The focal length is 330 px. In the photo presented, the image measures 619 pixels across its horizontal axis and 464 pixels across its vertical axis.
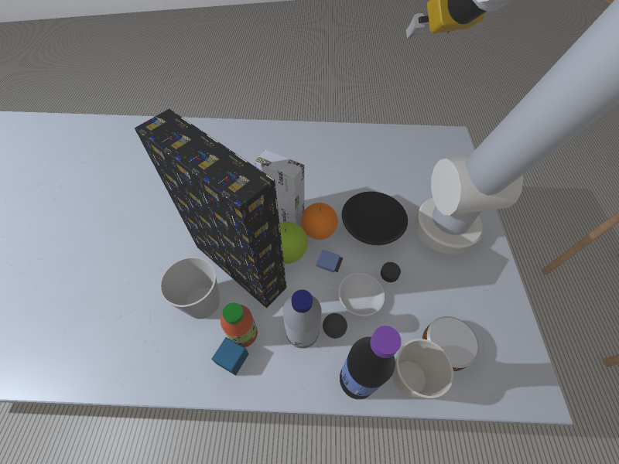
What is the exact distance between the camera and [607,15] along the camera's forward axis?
30.1cm

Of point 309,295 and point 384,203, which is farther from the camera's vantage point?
point 384,203

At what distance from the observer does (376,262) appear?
0.660m

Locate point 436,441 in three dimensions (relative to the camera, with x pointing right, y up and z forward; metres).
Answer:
(0.413, -0.679, 1.056)

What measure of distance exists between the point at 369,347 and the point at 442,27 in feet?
1.862

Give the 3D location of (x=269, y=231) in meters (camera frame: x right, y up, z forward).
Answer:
(-0.054, 0.001, 0.439)

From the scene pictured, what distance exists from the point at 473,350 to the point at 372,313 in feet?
0.559

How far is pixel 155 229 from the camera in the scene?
69.8 centimetres

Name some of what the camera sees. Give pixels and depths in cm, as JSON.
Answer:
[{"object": "cube", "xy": [230, 356], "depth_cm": 51.8}, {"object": "bowl", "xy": [361, 294], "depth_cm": 61.7}, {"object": "box", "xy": [220, 203], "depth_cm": 38.5}, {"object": "bottle", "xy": [238, 324], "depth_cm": 49.5}]

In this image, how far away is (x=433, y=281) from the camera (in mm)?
637

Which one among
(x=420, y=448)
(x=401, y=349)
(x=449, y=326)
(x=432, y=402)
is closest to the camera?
(x=401, y=349)

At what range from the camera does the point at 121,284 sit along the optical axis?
2.052ft

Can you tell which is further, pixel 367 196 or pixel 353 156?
pixel 353 156

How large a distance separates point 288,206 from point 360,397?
35.1 cm

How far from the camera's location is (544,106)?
1.241 feet

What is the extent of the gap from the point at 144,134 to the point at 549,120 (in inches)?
19.45

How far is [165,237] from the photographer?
68.7cm

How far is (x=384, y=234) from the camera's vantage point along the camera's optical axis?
69.3 centimetres
